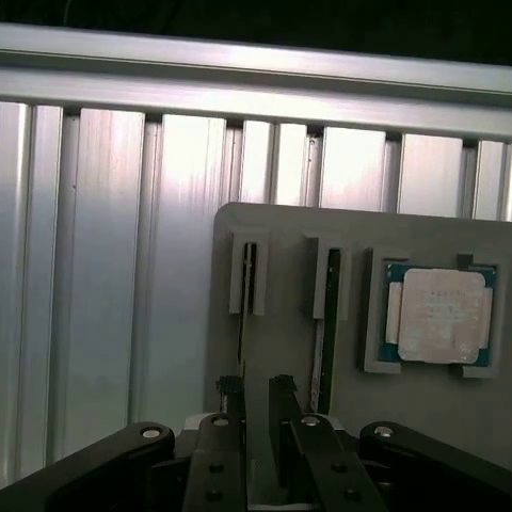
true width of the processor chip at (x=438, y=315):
39 millimeters
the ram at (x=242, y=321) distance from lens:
186 millimeters
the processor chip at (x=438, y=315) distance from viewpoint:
191 millimeters
